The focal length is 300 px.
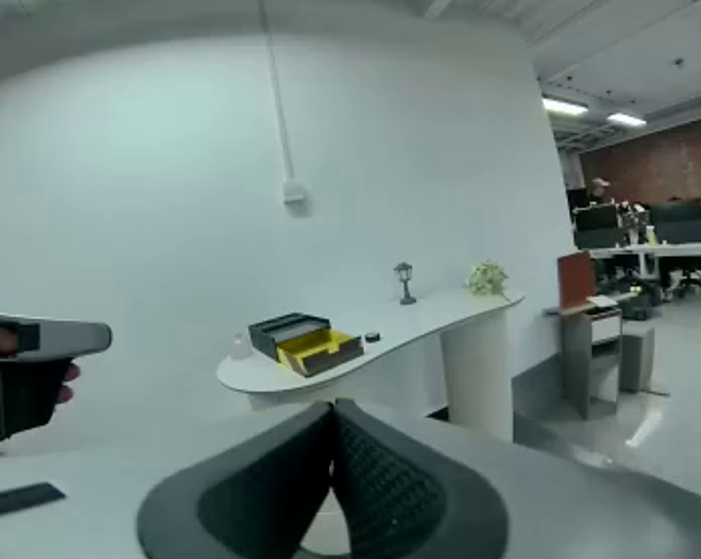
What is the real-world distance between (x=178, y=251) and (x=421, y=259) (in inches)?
45.39

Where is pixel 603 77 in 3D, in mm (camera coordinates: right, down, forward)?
(3428, -2622, 2896)

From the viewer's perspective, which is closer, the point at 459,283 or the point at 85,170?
the point at 85,170

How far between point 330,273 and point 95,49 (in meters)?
1.60

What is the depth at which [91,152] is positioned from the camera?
3.271 ft

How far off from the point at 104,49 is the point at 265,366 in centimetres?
162.5

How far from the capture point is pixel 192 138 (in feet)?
3.78

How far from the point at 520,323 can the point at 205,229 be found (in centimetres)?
190.3

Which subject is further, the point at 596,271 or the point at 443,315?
the point at 596,271

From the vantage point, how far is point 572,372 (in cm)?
182.8

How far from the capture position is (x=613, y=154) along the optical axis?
14.663 ft

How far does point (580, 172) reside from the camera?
512.1 centimetres

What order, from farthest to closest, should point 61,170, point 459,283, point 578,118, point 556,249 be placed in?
1. point 578,118
2. point 556,249
3. point 459,283
4. point 61,170

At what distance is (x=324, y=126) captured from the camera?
1.36 meters

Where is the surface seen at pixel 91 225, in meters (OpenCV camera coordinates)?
(-1.073, -0.208, 1.019)

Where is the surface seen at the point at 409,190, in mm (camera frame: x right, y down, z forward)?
(308, -461, 1531)

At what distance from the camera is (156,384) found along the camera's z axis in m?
1.13

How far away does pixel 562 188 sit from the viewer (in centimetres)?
203.4

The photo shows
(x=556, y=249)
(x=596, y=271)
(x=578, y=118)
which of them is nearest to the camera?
(x=556, y=249)

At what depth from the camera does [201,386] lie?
1199mm

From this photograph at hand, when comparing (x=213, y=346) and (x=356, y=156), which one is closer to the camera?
(x=213, y=346)

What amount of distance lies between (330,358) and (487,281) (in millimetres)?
812

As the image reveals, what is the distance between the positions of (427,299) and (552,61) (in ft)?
10.56
